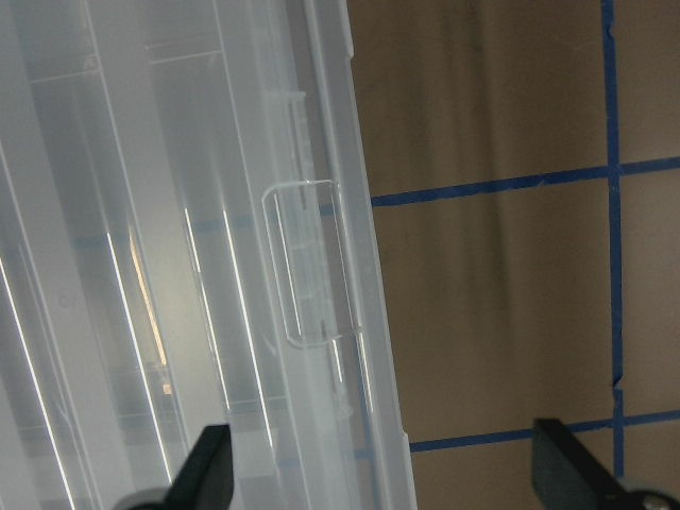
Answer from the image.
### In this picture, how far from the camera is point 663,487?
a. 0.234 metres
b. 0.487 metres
b. 0.487 metres

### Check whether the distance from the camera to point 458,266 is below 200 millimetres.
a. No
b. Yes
a. No

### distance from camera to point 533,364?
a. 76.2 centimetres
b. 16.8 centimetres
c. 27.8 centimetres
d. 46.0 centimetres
d. 46.0 centimetres

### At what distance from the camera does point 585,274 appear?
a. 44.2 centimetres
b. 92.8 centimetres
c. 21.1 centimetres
a. 44.2 centimetres

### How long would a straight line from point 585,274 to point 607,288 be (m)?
0.024 metres.

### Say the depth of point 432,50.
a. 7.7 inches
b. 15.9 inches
b. 15.9 inches

